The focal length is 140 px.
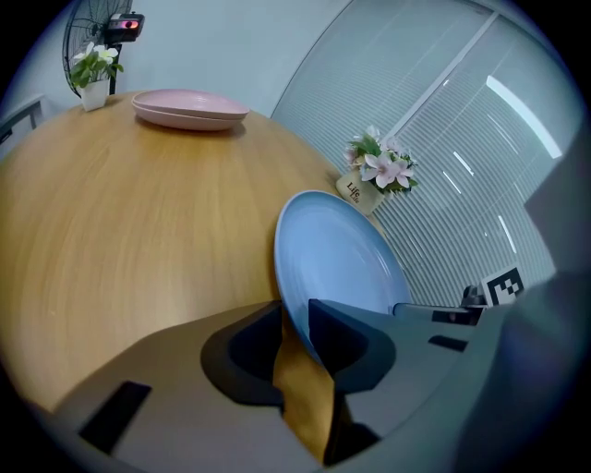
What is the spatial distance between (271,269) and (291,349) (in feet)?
0.24

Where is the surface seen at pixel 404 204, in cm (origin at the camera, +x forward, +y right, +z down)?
(55.4, 51.7, -14.5)

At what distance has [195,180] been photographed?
13.6 centimetres

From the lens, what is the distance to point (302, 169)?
30.9 centimetres

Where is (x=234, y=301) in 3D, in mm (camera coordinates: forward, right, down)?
(96, -47, 51)

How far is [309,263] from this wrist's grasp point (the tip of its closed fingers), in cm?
4.4

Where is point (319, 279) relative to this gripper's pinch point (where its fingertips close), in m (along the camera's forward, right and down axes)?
(0.034, 0.018, -0.006)

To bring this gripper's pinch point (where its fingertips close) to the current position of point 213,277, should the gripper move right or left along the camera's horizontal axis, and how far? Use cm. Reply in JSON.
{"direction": "left", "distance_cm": 7.2}

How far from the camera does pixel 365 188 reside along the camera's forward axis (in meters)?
0.30

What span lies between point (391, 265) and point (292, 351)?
0.20m

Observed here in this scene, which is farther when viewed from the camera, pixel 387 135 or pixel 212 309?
pixel 387 135

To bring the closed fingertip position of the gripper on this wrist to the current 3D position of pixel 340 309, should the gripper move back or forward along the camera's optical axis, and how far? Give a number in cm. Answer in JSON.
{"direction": "back", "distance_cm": 3.3}

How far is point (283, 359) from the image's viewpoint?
0.09 metres

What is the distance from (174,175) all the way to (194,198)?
4.4 cm

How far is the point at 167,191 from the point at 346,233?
0.23 metres

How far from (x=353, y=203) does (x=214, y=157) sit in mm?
309

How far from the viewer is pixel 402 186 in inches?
8.90

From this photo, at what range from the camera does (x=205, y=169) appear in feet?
0.50

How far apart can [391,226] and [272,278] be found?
70.4cm

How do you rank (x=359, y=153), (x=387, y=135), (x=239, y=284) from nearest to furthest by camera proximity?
(x=239, y=284)
(x=359, y=153)
(x=387, y=135)

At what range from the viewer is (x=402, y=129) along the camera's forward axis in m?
0.47

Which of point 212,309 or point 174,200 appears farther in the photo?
point 174,200

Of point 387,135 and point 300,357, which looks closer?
point 300,357

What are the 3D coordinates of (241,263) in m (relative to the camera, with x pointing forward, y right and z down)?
(0.117, -0.047, 0.025)

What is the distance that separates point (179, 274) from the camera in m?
0.08

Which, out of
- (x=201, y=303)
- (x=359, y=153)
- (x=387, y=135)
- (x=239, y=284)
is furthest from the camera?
(x=387, y=135)

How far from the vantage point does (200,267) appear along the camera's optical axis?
9.6cm
